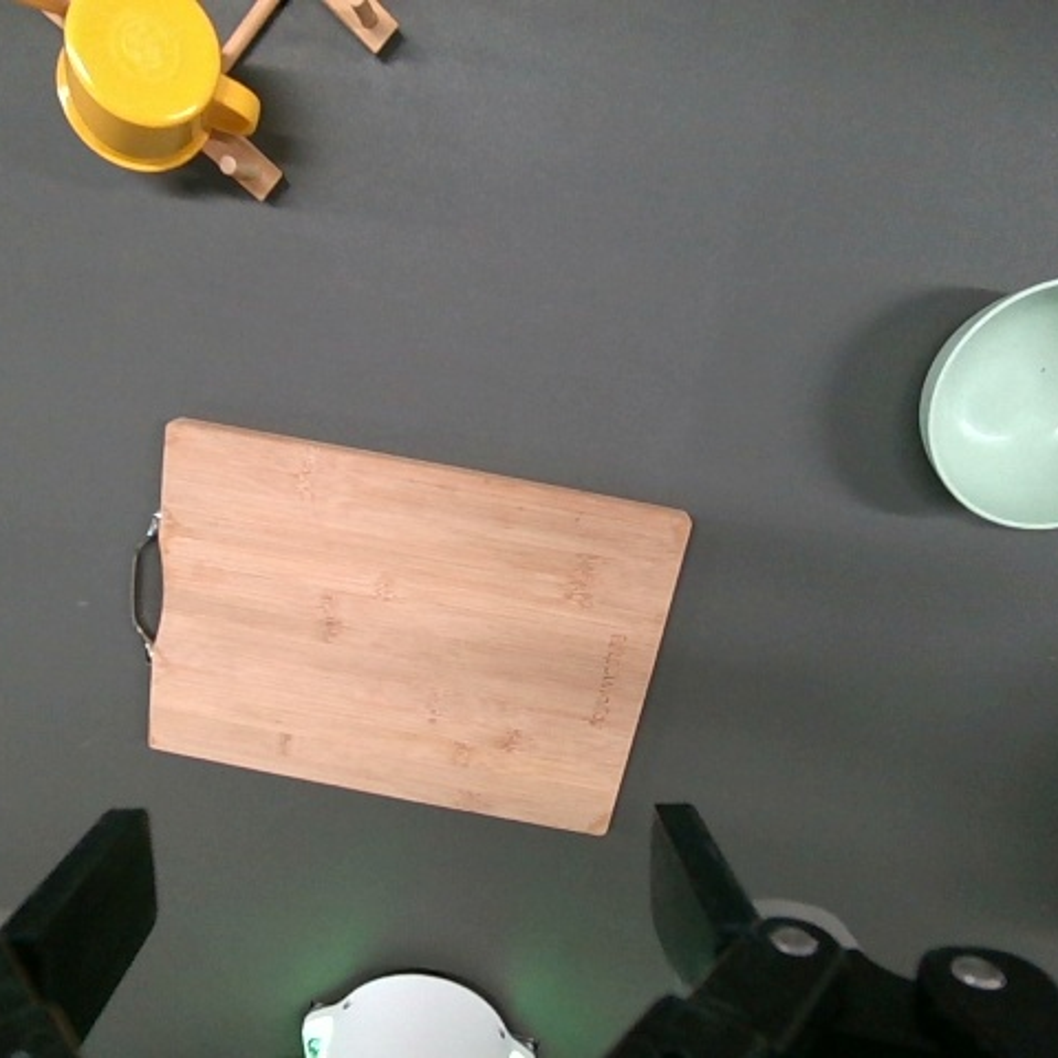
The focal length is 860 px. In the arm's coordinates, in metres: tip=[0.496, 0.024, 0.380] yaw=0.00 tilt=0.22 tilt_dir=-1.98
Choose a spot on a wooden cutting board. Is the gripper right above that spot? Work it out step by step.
Wooden cutting board: pixel (408, 662)
Where the gripper would land: (495, 462)
Offset right in the image ≈ -0.057 m
Offset up in the image ≈ -0.133 m
Image right, in the arm's axes = (cos(yaw), sin(yaw)) = (cos(0.00), sin(0.00)) = (1.000, 0.000)
Image up, in the arm's axes = (-sin(yaw), cos(yaw)) = (0.000, 1.000)
Move = offset right * image right + offset up * image up = -0.057 * (1.000, 0.000) + (-0.133) * (0.000, 1.000) = (-0.057, -0.133) m
Target = tip + move = (0.496, 0.024) + (-0.057, -0.133) = (0.439, -0.109) m
Length of the move = sqrt((-0.057)^2 + (-0.133)^2) = 0.145 m
Lined up (within 0.02 m)? 0.145 >= 0.02, so no
